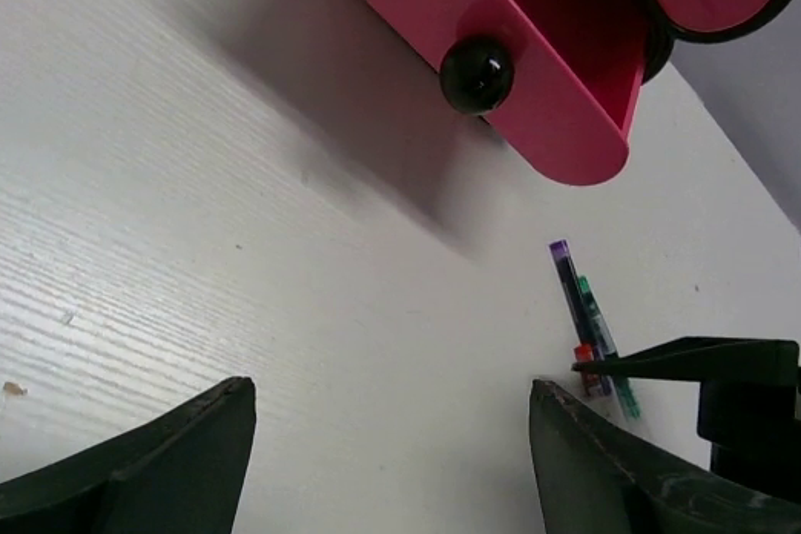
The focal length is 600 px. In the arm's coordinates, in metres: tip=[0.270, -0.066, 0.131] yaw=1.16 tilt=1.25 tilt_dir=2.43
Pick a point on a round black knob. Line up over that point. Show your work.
Round black knob: at (477, 66)
Where the gripper would land: (191, 423)
Offset right in the image ≈ 0.061 m
Offset up in the image ≈ 0.138 m
Image right, in the arm's axes = (cos(yaw), sin(yaw)) = (cos(1.16), sin(1.16)) = (0.399, 0.917)
Image up, in the arm's axes = (-sin(yaw), cos(yaw)) = (-0.917, 0.399)
Move = offset right * image right + offset up * image up = 0.061 * (0.399, 0.917) + 0.138 * (-0.917, 0.399) = (-0.102, 0.111) m
New position = tip + move = (0.270, -0.066) + (-0.102, 0.111) = (0.168, 0.045) m
Length of the move = sqrt((-0.102)^2 + 0.111^2) = 0.151 m
Lined up before moving (within 0.02 m)? 0.151 >= 0.02, so no
